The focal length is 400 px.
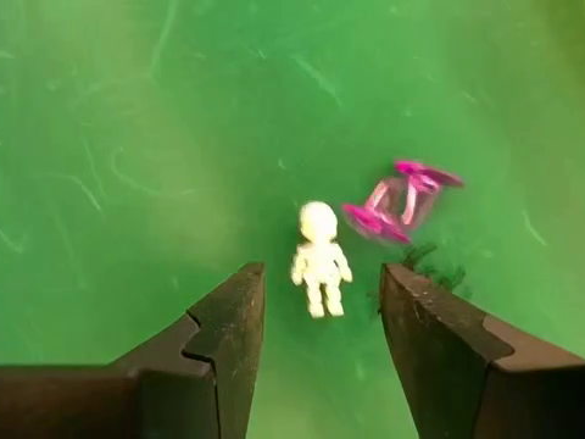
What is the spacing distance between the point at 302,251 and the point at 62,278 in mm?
83

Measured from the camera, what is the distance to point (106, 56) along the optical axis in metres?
0.140

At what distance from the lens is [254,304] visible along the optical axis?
86 millimetres

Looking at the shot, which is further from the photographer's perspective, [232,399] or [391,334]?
[391,334]

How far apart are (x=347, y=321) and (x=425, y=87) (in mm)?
87

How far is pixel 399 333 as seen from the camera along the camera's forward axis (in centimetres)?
9.1

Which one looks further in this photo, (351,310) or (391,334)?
(351,310)

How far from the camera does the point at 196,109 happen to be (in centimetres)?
13.9

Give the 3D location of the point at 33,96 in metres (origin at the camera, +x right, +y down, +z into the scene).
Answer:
(-0.091, -0.043, 0.139)

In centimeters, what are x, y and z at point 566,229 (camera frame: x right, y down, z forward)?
(9.6, 0.4, 13.7)

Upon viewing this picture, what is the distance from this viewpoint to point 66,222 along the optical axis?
0.447 ft

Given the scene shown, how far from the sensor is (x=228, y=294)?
3.29 inches

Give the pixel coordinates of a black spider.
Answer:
(449,279)

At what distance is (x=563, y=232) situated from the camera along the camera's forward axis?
13.7cm

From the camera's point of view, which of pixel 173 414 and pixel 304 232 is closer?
pixel 173 414

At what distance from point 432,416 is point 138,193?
0.111 metres

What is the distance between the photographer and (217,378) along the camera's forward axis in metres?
0.061

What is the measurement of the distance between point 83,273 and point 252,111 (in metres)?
0.081
